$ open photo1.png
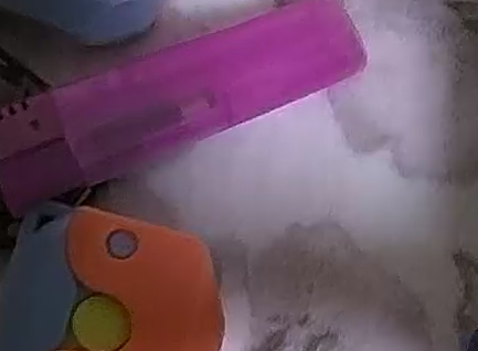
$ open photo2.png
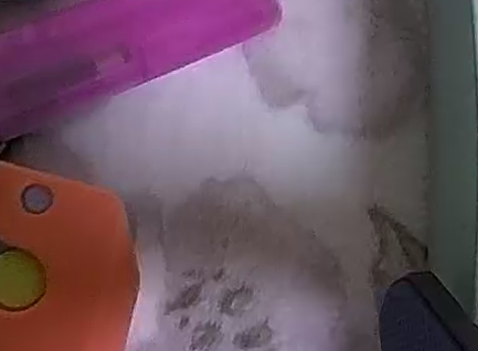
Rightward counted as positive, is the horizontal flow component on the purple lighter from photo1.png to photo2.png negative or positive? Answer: negative
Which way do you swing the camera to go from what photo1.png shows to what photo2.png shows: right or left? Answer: right
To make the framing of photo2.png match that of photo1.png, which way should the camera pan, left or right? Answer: left
